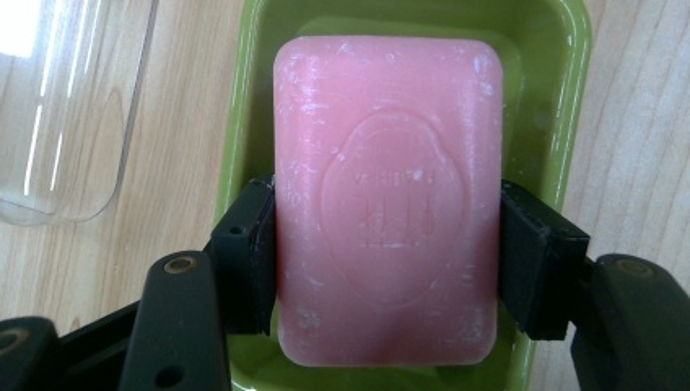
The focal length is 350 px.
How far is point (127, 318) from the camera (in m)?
0.065
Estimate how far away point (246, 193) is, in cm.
8.4
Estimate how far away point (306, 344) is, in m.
0.071
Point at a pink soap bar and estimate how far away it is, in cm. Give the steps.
Pixel: (389, 101)
Edges: (388, 38), (388, 364)
Apparent size = 364 - 38 = 326 px
Actual size ≈ 6.4 cm
Distance = focal length × actual size / apparent size = 350 × 6.4 / 326 = 6.9 cm
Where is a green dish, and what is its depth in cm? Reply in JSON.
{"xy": [536, 30], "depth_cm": 9.4}
